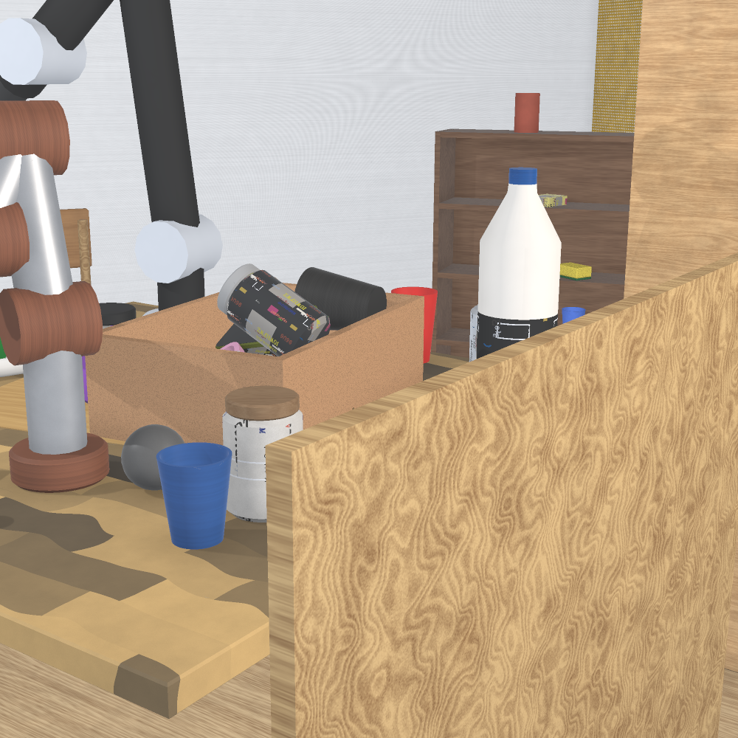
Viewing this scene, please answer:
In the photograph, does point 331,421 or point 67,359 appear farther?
point 67,359

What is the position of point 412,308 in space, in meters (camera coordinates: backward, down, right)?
(-1.466, -0.079, 0.056)

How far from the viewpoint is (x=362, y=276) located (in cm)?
531.5

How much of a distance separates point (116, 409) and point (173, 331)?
6.60 inches

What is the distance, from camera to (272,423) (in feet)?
3.394

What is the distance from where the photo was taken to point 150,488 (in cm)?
112.5

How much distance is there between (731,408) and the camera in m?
1.384

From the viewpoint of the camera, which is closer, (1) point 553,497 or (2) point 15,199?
(1) point 553,497

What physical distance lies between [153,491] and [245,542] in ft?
0.534

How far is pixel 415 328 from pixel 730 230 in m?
0.990

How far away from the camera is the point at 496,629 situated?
3.024 ft

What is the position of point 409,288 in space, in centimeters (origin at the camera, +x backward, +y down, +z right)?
(-165.6, -11.8, 6.0)

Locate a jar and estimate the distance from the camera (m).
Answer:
(271, 311), 1.279 m

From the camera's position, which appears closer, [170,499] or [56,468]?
[170,499]

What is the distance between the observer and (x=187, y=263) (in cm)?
170.9

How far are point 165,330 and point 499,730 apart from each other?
0.675 meters

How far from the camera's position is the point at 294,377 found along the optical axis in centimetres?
119.4

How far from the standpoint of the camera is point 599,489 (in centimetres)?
106.3
